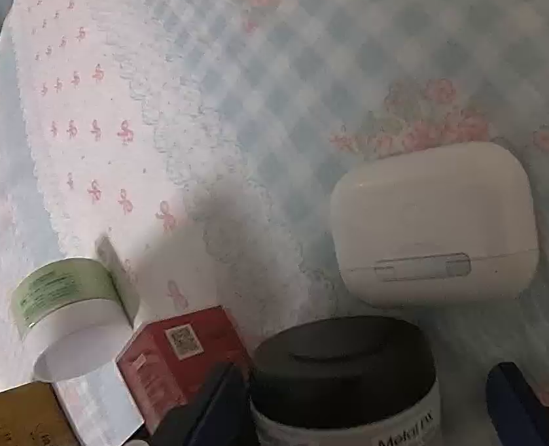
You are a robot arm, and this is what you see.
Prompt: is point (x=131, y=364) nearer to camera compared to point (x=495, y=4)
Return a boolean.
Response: False

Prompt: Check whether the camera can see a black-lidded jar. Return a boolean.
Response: True

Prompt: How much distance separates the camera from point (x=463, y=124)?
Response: Around 10.1 cm.

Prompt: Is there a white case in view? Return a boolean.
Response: True

